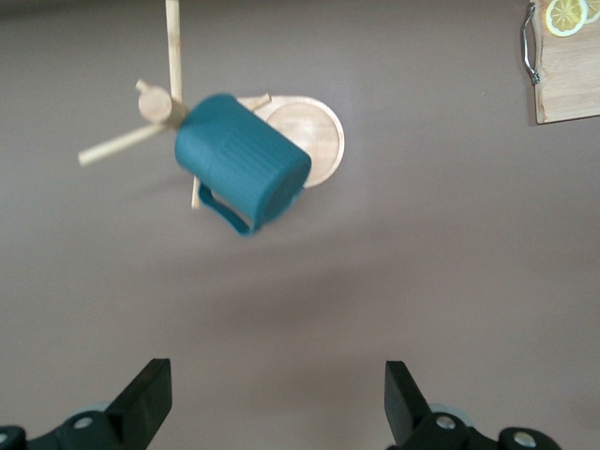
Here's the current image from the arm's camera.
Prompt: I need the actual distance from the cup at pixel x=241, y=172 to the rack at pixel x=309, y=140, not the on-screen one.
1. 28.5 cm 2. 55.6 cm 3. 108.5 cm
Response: 1

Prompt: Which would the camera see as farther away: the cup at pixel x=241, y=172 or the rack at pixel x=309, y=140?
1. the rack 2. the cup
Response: 1

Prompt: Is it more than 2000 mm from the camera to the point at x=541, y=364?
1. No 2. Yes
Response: 1

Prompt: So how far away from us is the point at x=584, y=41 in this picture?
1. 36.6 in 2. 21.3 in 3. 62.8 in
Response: 2

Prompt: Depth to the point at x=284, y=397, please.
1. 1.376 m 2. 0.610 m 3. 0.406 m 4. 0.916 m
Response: 2

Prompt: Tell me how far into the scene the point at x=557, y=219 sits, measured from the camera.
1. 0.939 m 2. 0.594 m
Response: 2

